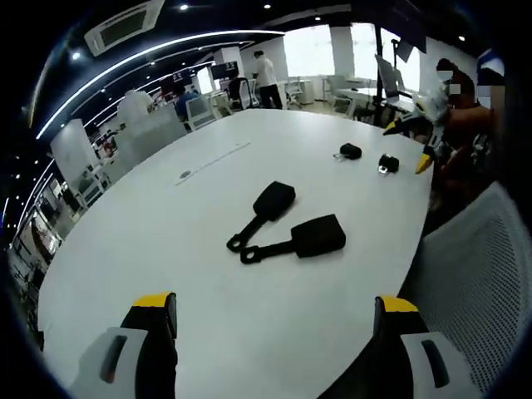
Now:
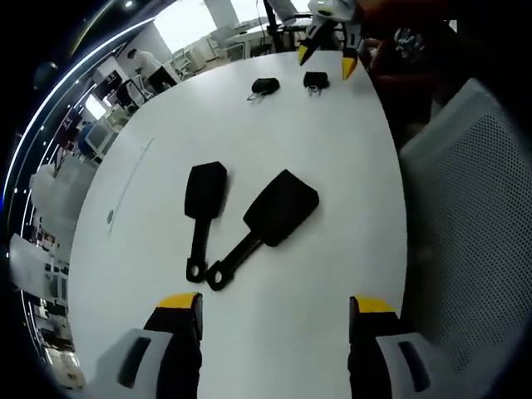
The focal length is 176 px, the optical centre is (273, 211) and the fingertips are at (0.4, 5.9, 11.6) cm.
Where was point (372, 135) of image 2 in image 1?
[408, 220]
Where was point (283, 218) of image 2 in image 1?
[317, 240]
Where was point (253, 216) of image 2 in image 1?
[297, 231]
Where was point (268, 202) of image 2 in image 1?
[312, 228]
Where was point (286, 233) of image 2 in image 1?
[313, 254]
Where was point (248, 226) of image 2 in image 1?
[291, 235]
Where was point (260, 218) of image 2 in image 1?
[301, 235]
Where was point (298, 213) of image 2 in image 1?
[327, 242]
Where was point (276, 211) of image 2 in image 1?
[315, 234]
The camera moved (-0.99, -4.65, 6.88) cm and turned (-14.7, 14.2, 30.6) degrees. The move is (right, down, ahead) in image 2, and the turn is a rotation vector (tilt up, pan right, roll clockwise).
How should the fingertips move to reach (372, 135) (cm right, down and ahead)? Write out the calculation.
Match in image 1: (408, 220)
Lens distortion: too large to triangulate
Depth ≈ 21.1 cm
Right of the camera ≈ 14.6 cm
Down from the camera ≈ -11.2 cm
Offset = (right, down, depth) − fingertips = (14.6, -11.2, 21.1) − (0.4, 5.9, 11.6) = (14.2, -17.1, 9.5) cm
Between the fingers? no
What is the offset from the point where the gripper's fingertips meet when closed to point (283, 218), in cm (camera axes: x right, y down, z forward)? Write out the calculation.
Match in image 1: (317, 240)
Lens distortion: small
Without the rotation = (317, 240) rotated by (14.7, -14.2, -30.6) degrees = (271, 182)
Shift in y = 182 − 218 = -36 px
Pixels from centre = 182 − 211 = -29 px
Depth = (focal length × move down − pixels from centre × move ahead) ÷ shift = (176 × (-4.65) − (-29) × 6.88) ÷ (-36) = (-818.4 − (-199.52)) ÷ (-36) = -618.88 ÷ (-36) = 17.2 cm
Right of the camera = (x − centre x) × depth ÷ focal length = (283 − 273) × 17.2 ÷ 176 = 1.0 cm
Down from the camera = (y − centre y) × depth ÷ focal length = (218 − 211) × 17.2 ÷ 176 = 0.7 cm
Offset = (right, down, depth) − fingertips = (1.0, 0.7, 17.2) − (0.4, 5.9, 11.6) = (0.6, -5.2, 5.6) cm
Between the fingers? no
